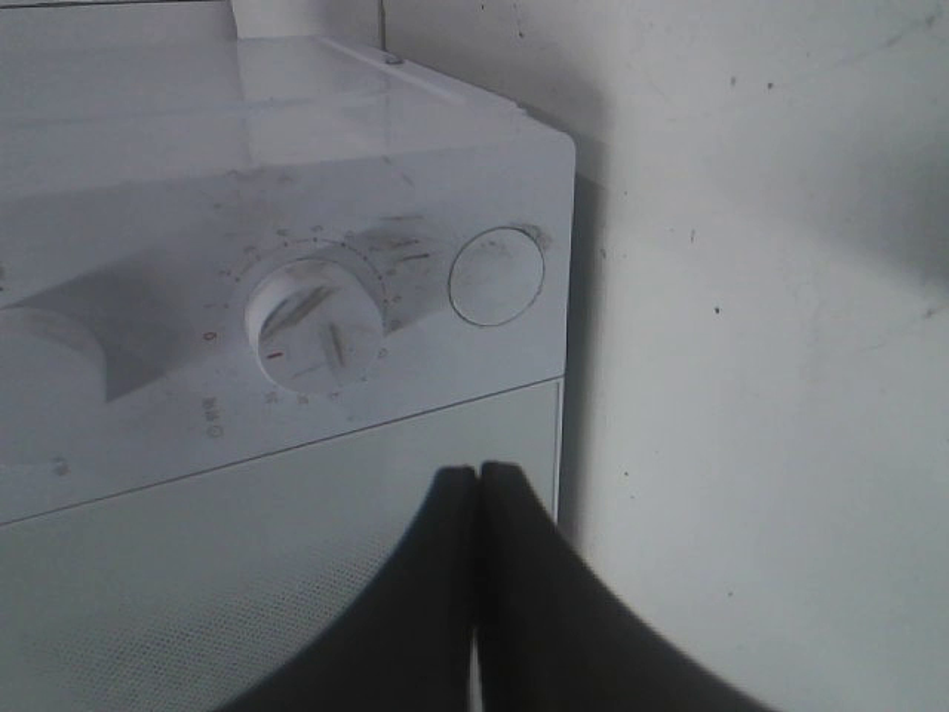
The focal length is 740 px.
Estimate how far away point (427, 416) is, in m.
0.26
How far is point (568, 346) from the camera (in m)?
0.31
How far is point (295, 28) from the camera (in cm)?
63.8
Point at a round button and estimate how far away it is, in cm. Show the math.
Position in the image: (496, 278)
Edge pixels: (459, 313), (533, 240)
Size in pixels = √((533 − 459)² + (313 − 240)²) = 104 px
True size ≈ 3.4 cm
Depth = focal length × true size ÷ size in pixels = 740 × 3.4 ÷ 104 = 24.2 cm
